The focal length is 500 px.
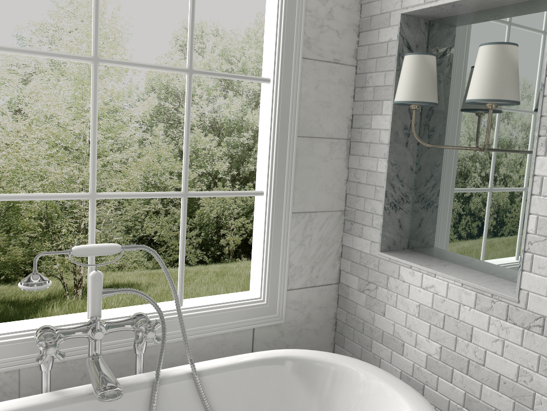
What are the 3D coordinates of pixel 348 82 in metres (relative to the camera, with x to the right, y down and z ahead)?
(0.37, -0.61, 2.46)

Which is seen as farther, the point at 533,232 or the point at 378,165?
the point at 378,165

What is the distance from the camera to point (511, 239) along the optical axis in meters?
2.00

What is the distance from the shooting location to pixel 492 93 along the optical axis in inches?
67.8

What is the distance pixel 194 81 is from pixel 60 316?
5.80 meters

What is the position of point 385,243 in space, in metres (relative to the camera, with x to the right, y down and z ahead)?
(0.53, 0.18, 2.38)

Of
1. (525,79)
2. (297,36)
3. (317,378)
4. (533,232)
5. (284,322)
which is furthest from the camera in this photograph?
(284,322)

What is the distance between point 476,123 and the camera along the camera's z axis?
2113 mm

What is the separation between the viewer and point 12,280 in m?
6.51

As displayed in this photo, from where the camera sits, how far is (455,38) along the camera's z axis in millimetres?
2182

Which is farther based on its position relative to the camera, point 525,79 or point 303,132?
point 303,132

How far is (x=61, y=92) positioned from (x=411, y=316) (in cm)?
574

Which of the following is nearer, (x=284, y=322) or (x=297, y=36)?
(x=297, y=36)

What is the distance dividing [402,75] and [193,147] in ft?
18.8

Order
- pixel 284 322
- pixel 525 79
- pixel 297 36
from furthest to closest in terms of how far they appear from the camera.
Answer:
pixel 284 322, pixel 297 36, pixel 525 79

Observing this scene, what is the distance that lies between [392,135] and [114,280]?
5.85m

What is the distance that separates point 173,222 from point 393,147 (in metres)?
5.65

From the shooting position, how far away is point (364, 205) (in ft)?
8.06

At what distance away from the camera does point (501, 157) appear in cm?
202

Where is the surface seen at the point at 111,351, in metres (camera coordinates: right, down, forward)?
(-0.66, 0.59, 2.05)

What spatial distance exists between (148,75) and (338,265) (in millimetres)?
5296

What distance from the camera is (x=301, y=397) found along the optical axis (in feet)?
6.95

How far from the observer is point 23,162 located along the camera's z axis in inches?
250
